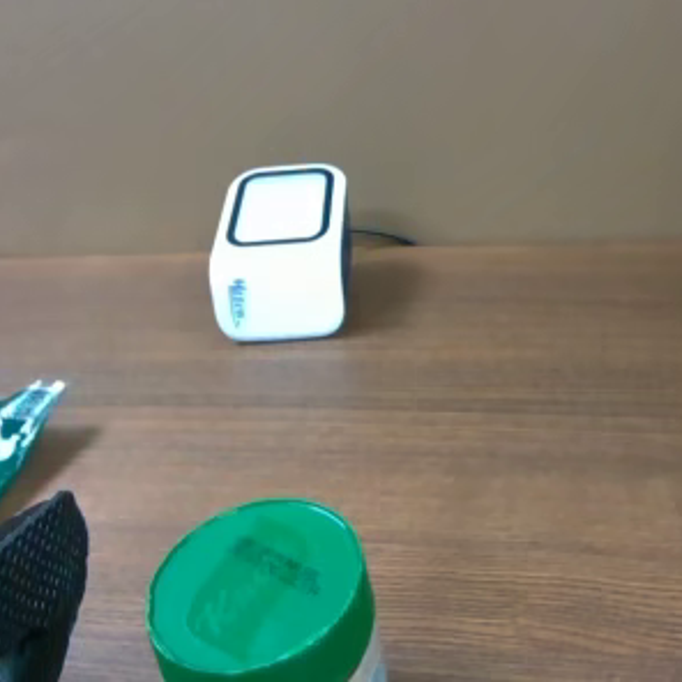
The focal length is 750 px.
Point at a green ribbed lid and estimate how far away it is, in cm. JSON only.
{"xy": [261, 611], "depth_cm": 21.1}
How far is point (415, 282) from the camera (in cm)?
58.5
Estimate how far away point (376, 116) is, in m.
0.60
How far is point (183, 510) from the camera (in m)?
0.37
